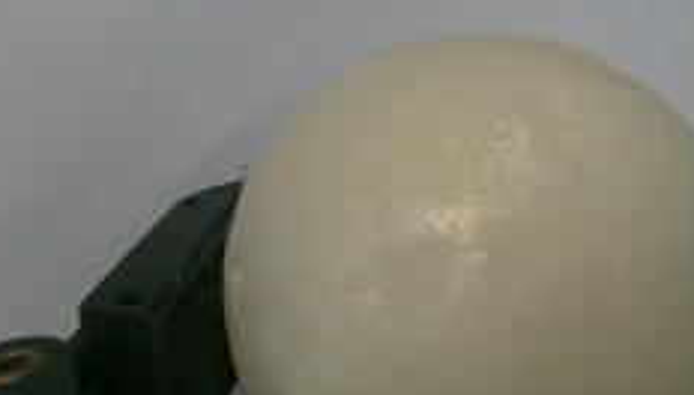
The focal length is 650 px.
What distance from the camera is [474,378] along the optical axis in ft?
0.211

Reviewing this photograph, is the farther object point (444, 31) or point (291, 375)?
point (444, 31)

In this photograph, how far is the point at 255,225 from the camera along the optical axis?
7.8cm

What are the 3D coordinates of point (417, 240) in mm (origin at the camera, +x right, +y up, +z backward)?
(8, -5, -69)

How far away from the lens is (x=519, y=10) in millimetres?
129

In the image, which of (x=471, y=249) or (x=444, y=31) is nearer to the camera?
(x=471, y=249)

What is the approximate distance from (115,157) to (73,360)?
0.202 feet

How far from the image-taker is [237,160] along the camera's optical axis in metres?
0.121

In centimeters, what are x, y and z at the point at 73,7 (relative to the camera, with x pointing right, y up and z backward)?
(-5.5, 3.9, -13.7)

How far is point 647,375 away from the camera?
0.065m

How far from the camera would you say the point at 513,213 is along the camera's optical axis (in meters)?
0.068

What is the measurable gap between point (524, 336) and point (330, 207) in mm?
25

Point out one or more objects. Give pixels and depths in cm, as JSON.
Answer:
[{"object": "ball", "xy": [489, 288], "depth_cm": 6.6}]

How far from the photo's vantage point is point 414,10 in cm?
13.0

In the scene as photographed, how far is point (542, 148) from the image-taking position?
70 mm

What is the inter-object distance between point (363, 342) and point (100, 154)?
0.077 metres
